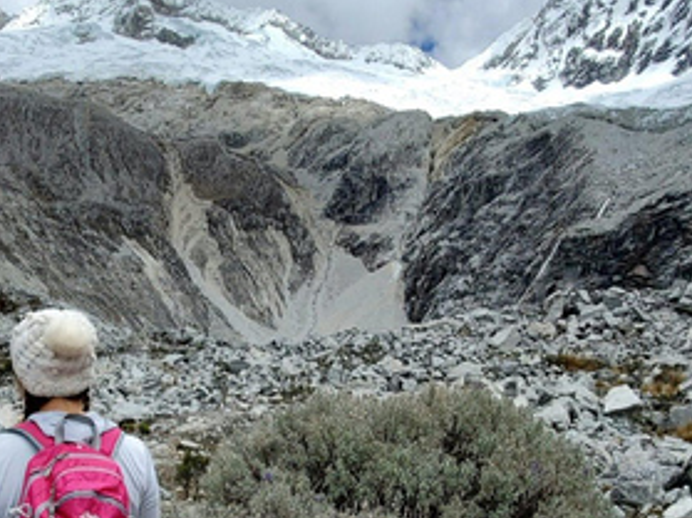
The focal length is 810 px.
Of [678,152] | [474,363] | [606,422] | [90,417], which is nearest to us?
[90,417]

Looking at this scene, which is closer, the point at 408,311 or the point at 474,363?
the point at 474,363

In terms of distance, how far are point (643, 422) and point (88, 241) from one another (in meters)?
54.9

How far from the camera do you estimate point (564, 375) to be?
1618cm

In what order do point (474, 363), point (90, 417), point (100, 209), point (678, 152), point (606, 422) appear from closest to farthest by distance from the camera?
point (90, 417)
point (606, 422)
point (474, 363)
point (678, 152)
point (100, 209)

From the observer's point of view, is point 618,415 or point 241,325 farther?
point 241,325

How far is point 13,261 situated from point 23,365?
5005 centimetres

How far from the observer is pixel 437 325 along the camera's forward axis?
2598cm

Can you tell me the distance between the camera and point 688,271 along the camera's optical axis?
4590cm

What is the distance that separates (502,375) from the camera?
1624 centimetres

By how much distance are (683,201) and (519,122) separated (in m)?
28.6

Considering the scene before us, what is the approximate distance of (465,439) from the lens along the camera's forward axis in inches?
289

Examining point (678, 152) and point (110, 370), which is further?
point (678, 152)

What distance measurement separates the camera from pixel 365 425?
7.28 meters

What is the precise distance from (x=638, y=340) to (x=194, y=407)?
10598mm

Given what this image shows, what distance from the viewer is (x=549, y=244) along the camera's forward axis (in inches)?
2194

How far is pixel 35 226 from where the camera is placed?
55.7m

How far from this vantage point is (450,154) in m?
83.5

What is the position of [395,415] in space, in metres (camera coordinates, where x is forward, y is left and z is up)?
(7.51, -0.39, -1.44)

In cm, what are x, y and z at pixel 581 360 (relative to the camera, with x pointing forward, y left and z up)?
(1757, -459, -213)

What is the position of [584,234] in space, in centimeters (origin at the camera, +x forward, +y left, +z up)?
(5142, -1344, 130)

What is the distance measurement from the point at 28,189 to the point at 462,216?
36486mm

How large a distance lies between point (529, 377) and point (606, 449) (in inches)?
227
